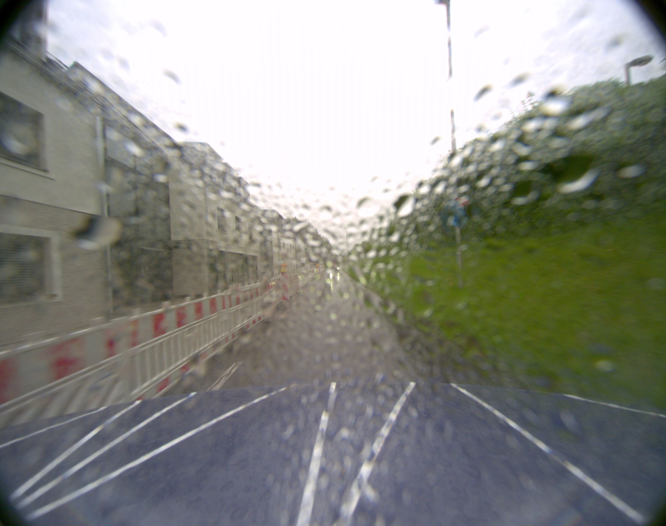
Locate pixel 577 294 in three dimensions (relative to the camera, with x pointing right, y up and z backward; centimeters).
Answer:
(411, -49, -395)

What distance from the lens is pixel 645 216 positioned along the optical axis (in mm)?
4609

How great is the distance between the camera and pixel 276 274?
91.2 ft

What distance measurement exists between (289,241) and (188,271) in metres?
23.6

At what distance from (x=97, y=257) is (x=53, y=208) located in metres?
1.47

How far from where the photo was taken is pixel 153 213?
10.9 metres

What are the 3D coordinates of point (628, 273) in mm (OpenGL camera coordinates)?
(4629, -132, -3676)

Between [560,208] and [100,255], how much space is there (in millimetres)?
12371

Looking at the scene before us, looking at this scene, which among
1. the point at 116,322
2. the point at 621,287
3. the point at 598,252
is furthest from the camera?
the point at 116,322

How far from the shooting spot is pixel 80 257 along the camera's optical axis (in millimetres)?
6047

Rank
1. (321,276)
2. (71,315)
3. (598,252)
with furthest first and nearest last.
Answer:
(321,276), (71,315), (598,252)

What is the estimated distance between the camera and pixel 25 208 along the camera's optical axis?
498cm

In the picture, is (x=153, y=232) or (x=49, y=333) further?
(x=153, y=232)

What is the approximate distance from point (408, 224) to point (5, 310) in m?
18.1

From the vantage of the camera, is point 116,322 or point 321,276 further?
point 321,276

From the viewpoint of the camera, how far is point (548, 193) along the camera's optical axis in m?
6.32

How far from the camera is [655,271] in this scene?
3400mm

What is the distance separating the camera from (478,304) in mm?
5387

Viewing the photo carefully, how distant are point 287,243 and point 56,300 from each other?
93.0 ft

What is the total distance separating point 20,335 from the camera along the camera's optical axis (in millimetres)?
4820

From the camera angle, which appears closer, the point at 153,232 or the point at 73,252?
the point at 73,252

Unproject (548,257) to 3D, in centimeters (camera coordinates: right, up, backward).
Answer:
(496, 19, -540)

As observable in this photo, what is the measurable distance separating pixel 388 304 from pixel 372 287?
524cm
